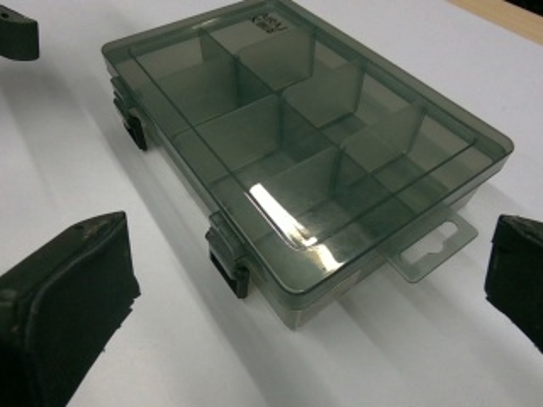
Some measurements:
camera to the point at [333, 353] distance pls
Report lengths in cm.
15.8
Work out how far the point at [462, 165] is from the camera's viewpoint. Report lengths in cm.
16.6
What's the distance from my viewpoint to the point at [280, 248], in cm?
13.9
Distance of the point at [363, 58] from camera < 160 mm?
Nope.
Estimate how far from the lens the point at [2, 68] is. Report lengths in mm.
291
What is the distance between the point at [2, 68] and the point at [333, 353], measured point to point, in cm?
32.1
